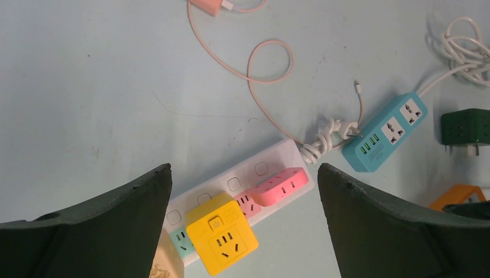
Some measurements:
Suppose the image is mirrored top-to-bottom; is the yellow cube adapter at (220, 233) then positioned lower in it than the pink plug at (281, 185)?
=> no
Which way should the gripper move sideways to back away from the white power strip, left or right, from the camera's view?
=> left
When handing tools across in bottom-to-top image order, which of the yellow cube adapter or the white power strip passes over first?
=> the yellow cube adapter
